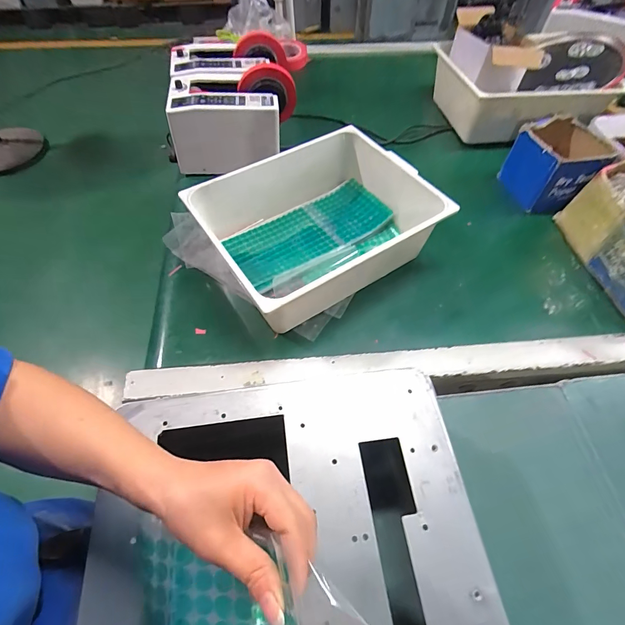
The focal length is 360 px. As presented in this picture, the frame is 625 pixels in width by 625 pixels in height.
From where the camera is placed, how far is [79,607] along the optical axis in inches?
12.11

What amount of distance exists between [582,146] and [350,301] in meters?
0.580

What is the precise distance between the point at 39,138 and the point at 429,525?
107.42 inches

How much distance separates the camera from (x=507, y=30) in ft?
2.773

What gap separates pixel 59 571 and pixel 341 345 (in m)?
0.405

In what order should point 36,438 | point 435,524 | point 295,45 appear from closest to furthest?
point 36,438 → point 435,524 → point 295,45

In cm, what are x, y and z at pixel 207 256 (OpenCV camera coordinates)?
(-19.4, -10.5, 67.3)

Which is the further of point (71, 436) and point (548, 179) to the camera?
point (548, 179)

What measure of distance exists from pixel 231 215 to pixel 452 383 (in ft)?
1.506

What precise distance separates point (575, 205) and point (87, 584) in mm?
881

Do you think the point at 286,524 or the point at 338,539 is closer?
the point at 286,524

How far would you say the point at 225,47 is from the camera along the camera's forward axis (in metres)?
0.819

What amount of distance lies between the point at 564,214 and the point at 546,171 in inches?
3.49

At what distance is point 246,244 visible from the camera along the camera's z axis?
2.169ft

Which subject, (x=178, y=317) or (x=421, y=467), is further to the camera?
(x=178, y=317)

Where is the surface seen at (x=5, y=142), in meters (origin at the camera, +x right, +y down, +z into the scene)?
(-1.686, -0.937, 1.999)

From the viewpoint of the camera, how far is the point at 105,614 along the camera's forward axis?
0.299 metres

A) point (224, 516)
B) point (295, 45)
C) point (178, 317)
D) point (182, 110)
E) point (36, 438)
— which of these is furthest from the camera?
point (295, 45)

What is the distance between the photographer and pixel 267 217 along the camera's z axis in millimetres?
699

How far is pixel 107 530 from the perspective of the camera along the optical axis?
0.325m

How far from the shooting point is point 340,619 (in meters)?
0.297

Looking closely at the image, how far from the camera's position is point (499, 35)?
84.5 centimetres

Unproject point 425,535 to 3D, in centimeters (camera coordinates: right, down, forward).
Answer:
(10.2, 20.2, 32.9)
